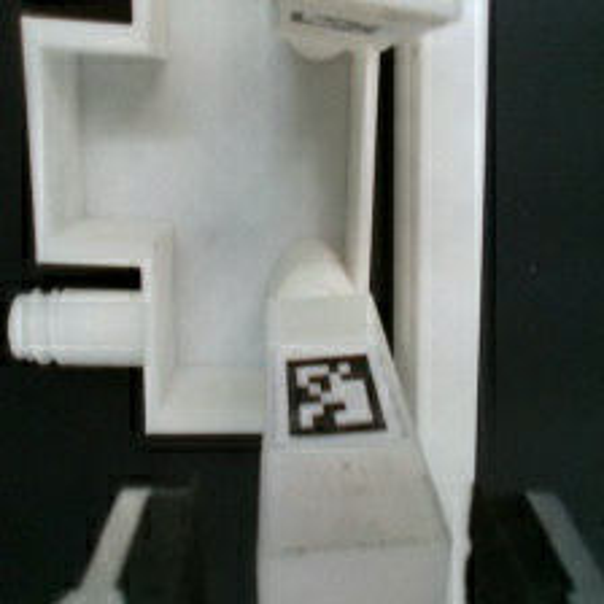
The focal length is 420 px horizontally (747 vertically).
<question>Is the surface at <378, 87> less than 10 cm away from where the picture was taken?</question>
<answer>No.</answer>
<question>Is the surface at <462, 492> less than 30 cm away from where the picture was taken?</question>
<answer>Yes.</answer>
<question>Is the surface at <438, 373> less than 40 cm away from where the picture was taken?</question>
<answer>Yes.</answer>
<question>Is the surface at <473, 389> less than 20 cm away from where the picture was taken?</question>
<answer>Yes.</answer>
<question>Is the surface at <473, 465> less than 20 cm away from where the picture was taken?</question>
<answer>Yes.</answer>
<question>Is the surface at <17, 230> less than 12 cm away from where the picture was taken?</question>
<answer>No.</answer>
